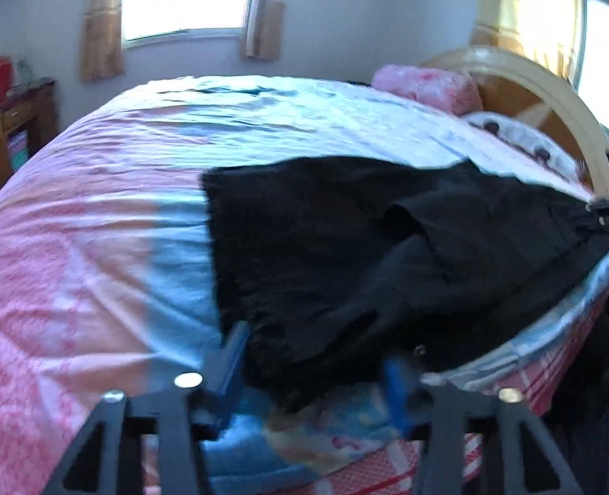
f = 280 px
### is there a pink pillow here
Yes

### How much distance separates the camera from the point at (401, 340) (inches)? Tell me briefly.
Looks like 4 in.

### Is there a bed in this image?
Yes

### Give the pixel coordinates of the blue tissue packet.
I'd need a view that shows the blue tissue packet, and this one doesn't.

